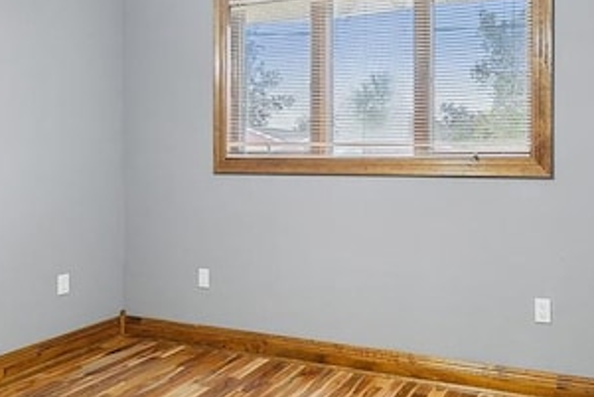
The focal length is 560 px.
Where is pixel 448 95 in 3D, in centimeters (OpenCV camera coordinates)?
(77, -52, 274)

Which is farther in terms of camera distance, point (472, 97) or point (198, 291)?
point (198, 291)

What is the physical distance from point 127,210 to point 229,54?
1.22m

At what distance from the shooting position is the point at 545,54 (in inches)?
97.1

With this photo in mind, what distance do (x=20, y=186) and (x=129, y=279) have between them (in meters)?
0.93

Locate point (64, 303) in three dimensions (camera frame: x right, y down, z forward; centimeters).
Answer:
(-132, 59, 343)

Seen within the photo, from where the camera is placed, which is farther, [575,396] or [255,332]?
[255,332]

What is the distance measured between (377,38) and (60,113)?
6.11ft

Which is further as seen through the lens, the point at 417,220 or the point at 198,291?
the point at 198,291

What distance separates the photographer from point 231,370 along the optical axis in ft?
10.2

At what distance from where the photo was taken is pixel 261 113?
3.30 m

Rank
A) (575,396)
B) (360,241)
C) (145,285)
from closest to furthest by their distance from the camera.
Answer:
(575,396) → (360,241) → (145,285)

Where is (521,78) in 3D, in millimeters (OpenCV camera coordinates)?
(1081, -578, 2569)

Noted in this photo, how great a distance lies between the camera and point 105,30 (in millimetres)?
3585

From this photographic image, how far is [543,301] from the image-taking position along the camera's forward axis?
2.56 meters

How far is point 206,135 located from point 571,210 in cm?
209

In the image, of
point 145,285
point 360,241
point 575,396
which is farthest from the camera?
point 145,285

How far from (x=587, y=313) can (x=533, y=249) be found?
0.36 meters

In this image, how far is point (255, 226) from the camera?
3.32 meters

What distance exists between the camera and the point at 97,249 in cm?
362

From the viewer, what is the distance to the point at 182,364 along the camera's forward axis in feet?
10.6

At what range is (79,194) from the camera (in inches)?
138

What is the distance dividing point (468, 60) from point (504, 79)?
0.20 meters
